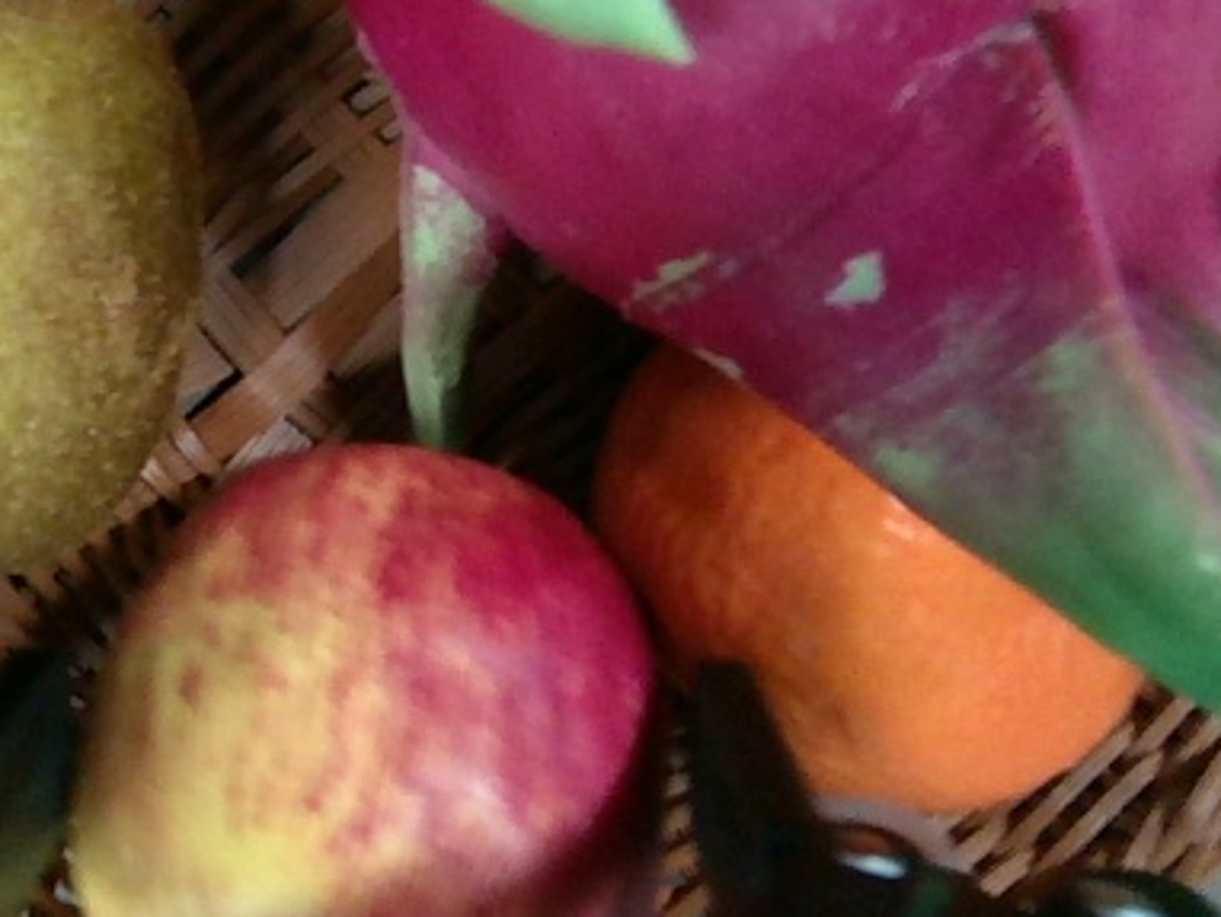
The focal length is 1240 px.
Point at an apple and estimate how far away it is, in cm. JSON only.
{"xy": [369, 793], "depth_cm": 12.0}
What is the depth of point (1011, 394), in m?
0.104
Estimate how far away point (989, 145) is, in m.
0.098
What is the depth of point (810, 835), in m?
0.114
